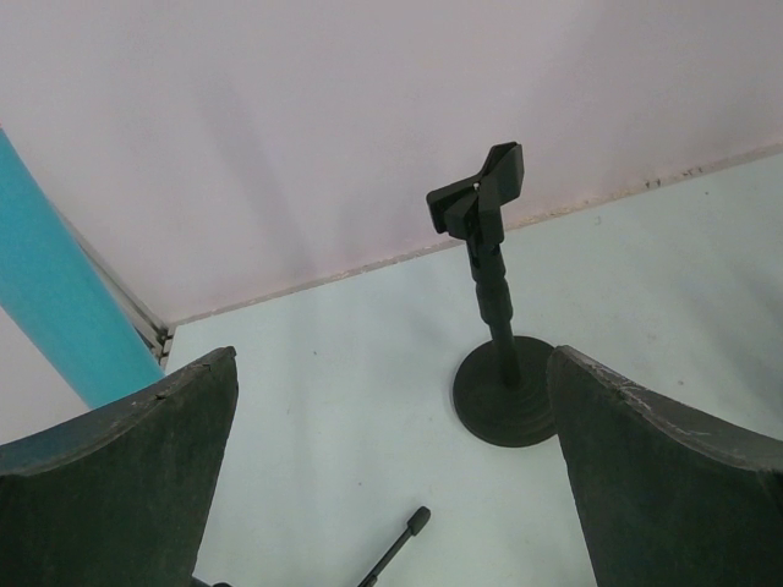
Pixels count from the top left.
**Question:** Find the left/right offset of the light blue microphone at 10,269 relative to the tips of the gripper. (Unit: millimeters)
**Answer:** 130 millimeters left

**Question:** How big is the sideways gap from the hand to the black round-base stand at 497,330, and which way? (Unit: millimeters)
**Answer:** 79 millimeters right

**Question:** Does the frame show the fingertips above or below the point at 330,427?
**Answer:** Above

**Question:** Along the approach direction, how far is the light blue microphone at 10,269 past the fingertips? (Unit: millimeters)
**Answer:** Approx. 40 millimeters

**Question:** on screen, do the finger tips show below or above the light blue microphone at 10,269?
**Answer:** Below

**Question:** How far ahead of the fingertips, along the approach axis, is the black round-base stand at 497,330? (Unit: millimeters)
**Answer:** Approx. 159 millimeters

